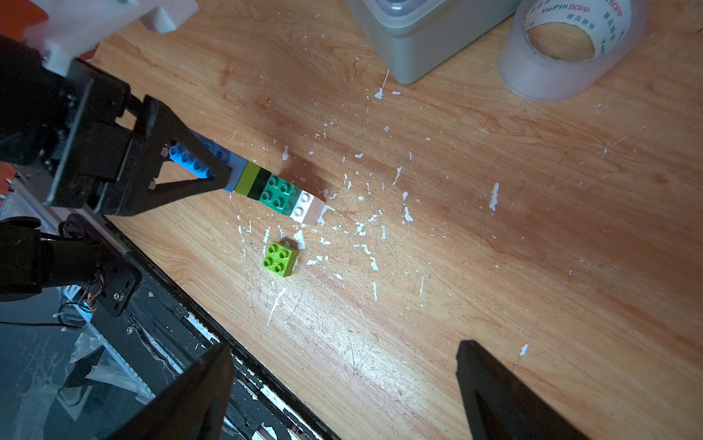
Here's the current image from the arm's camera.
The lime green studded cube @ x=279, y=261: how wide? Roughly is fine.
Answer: 4cm
